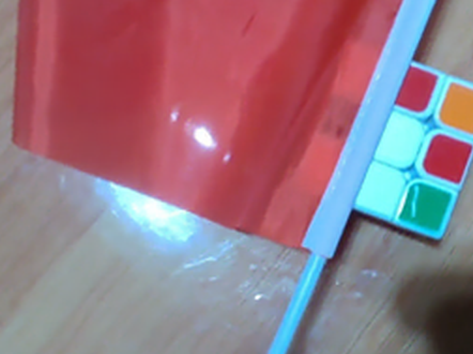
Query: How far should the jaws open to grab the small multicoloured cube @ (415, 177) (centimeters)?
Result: Roughly 3.1 cm.
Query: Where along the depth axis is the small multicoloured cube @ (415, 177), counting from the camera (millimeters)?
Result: Roughly 295 mm from the viewpoint.
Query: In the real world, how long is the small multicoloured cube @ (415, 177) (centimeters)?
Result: 5.4 cm or so.
